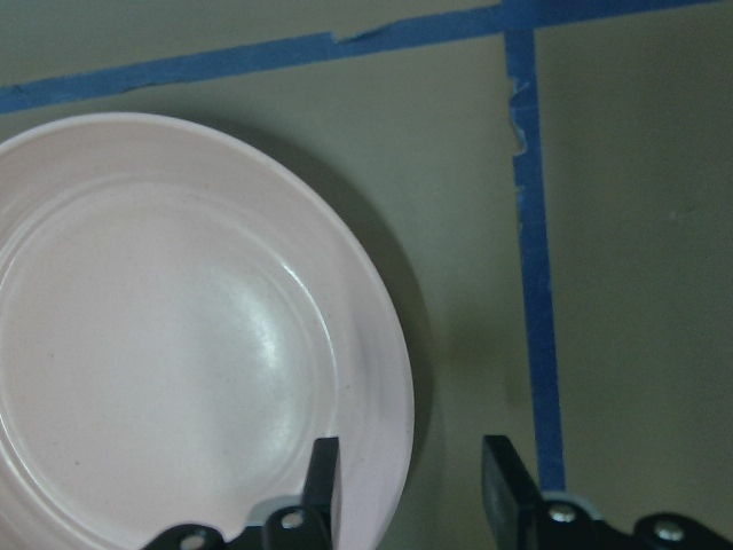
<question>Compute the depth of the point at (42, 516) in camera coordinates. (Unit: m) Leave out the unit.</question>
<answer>0.226</answer>
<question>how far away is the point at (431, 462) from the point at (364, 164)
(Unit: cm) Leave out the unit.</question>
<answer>11.7</answer>
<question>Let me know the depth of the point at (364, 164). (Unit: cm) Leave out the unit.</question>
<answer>19.3</answer>
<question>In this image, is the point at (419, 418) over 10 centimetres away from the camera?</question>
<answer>Yes</answer>
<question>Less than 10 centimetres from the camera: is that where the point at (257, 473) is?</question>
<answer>No</answer>
